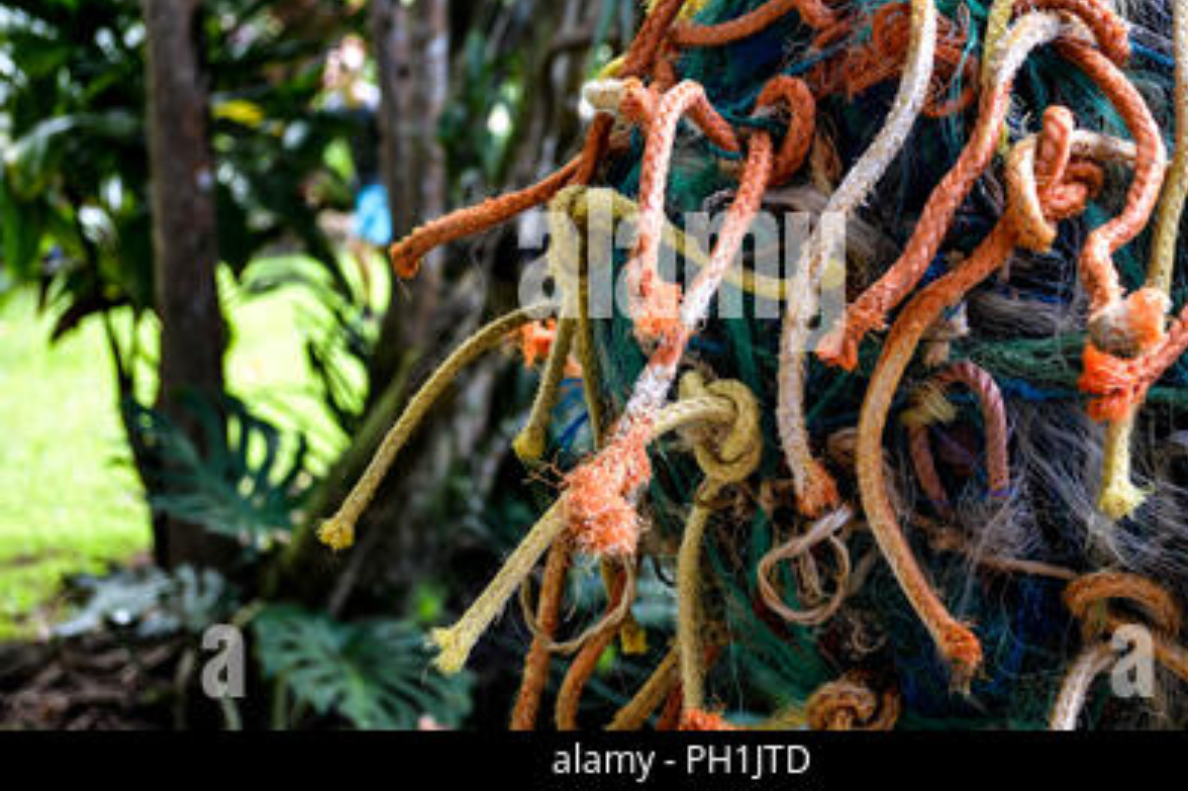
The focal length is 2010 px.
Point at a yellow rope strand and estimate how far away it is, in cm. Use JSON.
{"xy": [719, 474], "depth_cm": 111.1}
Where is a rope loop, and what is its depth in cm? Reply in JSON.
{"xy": [728, 437], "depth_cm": 110.9}
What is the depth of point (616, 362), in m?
1.182
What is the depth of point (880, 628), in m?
1.160
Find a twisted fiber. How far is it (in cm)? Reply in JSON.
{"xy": [837, 219], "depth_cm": 103.9}
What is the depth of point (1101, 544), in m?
1.094
